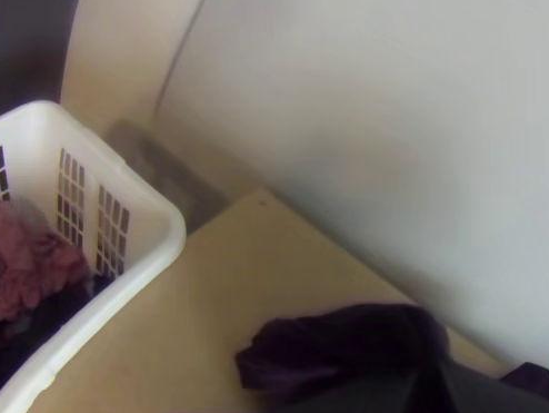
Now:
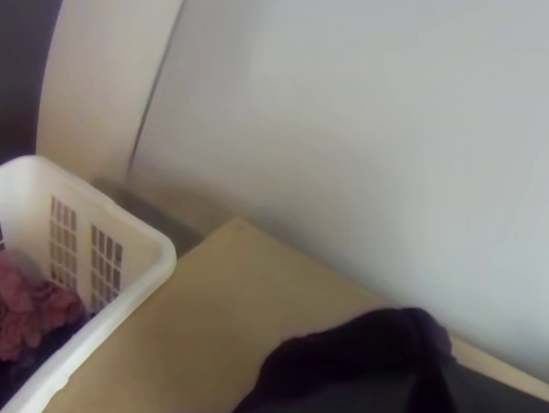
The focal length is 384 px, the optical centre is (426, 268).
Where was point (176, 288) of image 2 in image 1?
[183, 271]
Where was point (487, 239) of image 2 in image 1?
[530, 248]
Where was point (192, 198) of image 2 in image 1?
[218, 155]
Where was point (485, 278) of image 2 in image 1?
[520, 287]
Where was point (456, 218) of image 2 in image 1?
[501, 220]
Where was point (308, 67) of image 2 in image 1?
[360, 30]
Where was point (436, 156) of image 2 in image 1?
[491, 150]
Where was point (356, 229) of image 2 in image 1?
[391, 214]
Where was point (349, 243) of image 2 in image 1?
[381, 227]
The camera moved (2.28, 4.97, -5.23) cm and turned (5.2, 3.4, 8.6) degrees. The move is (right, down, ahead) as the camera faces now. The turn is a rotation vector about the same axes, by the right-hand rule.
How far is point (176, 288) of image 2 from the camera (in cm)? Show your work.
Same point in image 1: (183, 271)
Lens distortion: too large to triangulate
Depth ≈ 37.4 cm
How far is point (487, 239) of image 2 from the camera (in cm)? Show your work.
Same point in image 1: (530, 248)
Lens distortion: small
Corrected for the turn = (530, 248) rotated by (-5.2, -3.4, -8.6) degrees = (504, 269)
Shift in y = 269 - 239 = 30 px
Pixels from centre = 269 - 268 = 1 px
Depth = (focal length * move down - pixels from centre * move ahead) / shift = (384 * 4.97 - 1 * (-5.23)) / 30 = (1908.48 - (-5.23)) / 30 = 1913.71 / 30 = 63.8 cm
